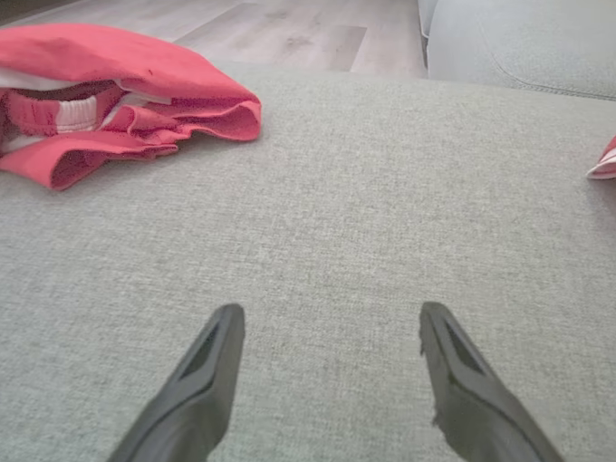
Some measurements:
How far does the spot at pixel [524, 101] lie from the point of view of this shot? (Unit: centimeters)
The spot at pixel [524, 101] sits about 35.8 cm away.
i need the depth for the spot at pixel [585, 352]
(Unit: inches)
That's 6.1 in.
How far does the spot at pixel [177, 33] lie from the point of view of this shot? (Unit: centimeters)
Roughly 197.5 cm from the viewpoint.
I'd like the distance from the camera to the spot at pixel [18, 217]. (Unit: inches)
8.5 in or so.
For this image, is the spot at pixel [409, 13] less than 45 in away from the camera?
No
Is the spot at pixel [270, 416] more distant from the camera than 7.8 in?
No
